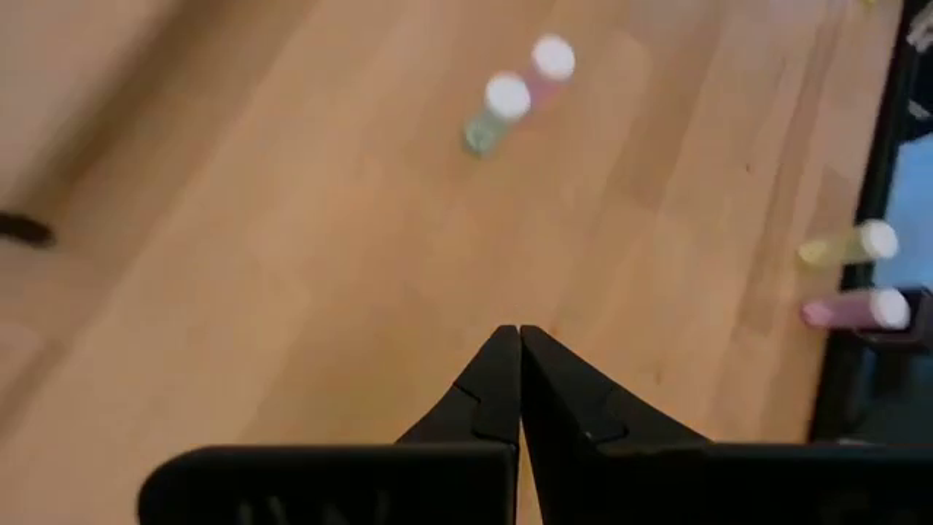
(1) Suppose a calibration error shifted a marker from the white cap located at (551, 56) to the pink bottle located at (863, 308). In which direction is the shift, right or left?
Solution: right
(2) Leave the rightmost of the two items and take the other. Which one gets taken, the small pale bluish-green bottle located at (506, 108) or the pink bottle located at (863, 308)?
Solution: the small pale bluish-green bottle
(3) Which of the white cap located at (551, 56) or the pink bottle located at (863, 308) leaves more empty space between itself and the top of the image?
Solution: the pink bottle
